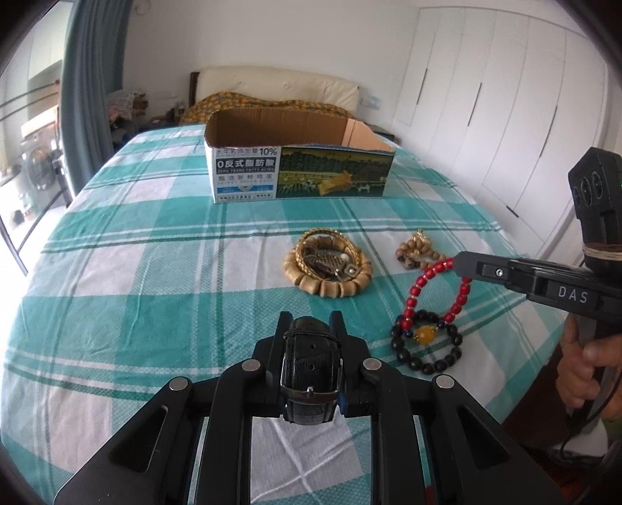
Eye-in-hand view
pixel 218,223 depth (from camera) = 27 cm
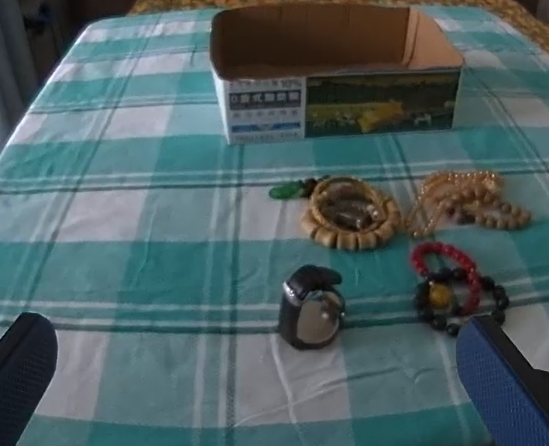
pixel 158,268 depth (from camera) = 39 cm
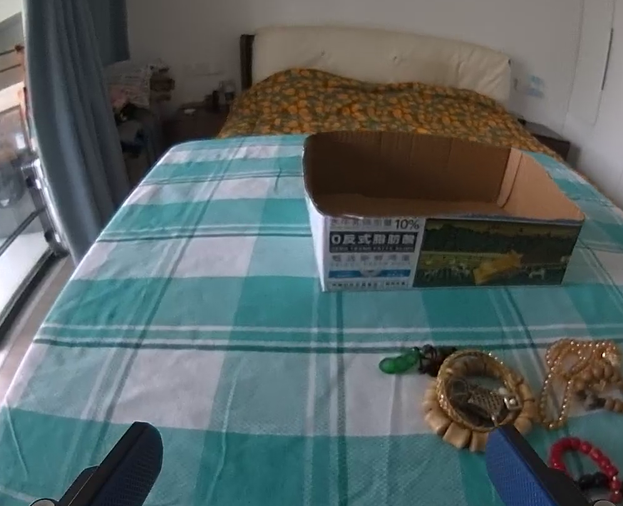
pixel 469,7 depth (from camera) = 206 cm
